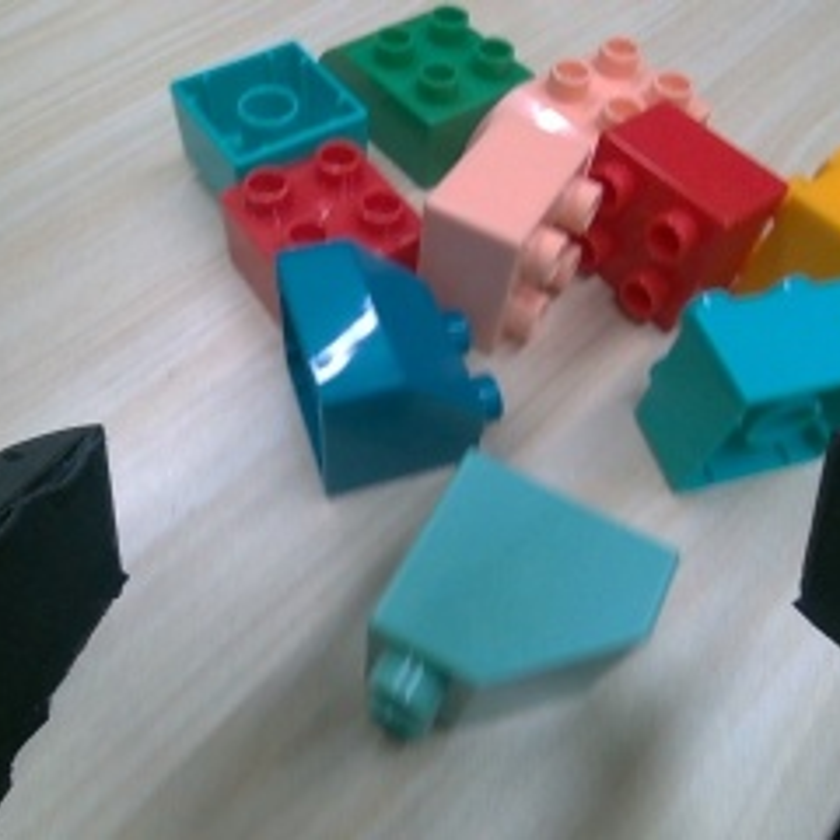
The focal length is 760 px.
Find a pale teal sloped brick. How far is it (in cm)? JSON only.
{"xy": [526, 596], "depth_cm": 9.6}
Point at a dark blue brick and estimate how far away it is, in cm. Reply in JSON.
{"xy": [376, 369], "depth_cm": 11.7}
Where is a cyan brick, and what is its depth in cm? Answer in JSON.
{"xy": [775, 372], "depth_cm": 11.9}
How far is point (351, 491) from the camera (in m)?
0.137
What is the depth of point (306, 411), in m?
0.136
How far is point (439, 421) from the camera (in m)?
0.127
